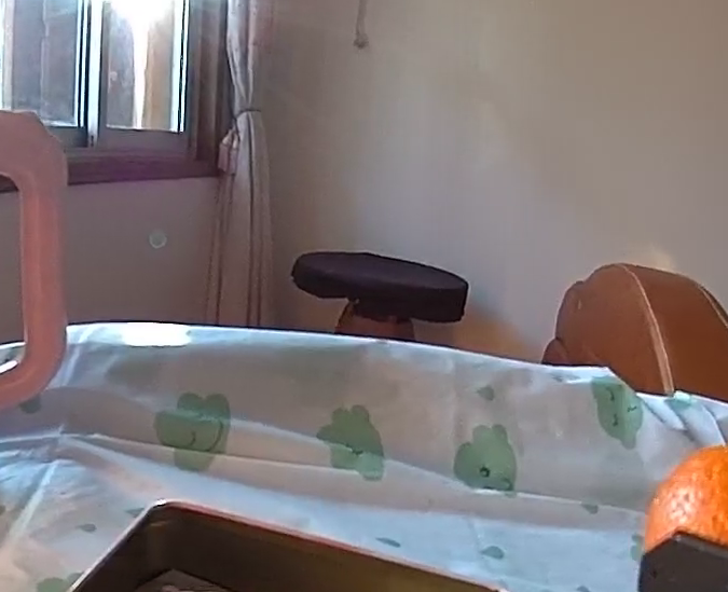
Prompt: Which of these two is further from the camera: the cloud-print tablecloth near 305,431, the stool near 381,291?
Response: the stool

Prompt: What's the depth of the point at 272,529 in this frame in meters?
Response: 0.2 m

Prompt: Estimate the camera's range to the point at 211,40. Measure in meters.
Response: 2.2 m

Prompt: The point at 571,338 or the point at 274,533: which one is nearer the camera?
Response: the point at 274,533

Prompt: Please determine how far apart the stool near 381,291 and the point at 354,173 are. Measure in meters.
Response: 0.7 m

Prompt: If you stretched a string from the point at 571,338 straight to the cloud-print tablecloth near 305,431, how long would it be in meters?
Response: 1.8 m

